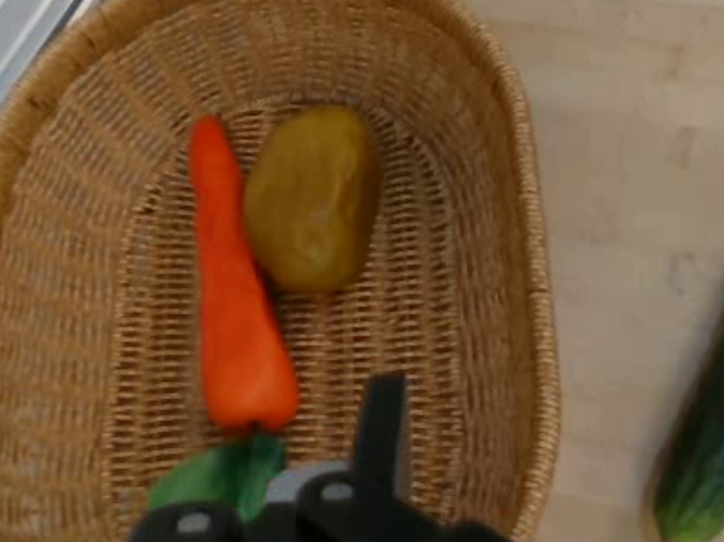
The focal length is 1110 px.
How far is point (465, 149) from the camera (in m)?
0.55
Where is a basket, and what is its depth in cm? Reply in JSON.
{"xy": [68, 395], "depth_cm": 52.1}
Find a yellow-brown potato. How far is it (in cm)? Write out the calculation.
Position in the image: (315, 184)
Edges: (312, 109), (312, 291)
Span in the image = 291 − 109 = 182 px
True span ≈ 8.8 cm
Distance = focal length × true span / span in the image = 1110 × 8.8 / 182 = 53.7 cm
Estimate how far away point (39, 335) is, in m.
0.53
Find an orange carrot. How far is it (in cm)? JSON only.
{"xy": [248, 379], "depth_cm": 48.7}
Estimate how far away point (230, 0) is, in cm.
56.7
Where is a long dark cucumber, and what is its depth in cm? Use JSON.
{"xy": [723, 451], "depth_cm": 44.5}
